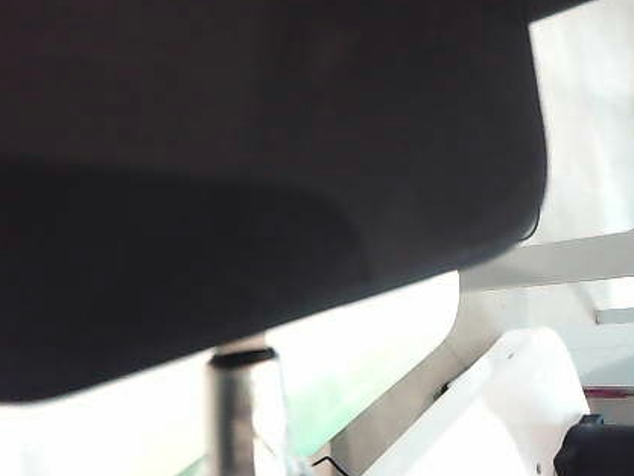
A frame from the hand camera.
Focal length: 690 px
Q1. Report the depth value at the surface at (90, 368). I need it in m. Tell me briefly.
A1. Relative to the camera, the surface at (90, 368) sits at a depth of 0.066 metres.

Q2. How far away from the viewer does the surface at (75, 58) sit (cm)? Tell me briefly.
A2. The depth of the surface at (75, 58) is 6.4 centimetres.

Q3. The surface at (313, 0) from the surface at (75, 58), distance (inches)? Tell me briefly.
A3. Measured in 3D, the distance from the surface at (313, 0) to the surface at (75, 58) is 1.0 inches.

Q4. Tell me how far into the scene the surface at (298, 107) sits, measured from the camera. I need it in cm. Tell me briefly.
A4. The distance between the lens and the surface at (298, 107) is 7.4 centimetres.

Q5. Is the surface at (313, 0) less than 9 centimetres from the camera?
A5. Yes

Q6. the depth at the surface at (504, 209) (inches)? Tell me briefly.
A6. The surface at (504, 209) appears at a camera distance of 3.4 inches.

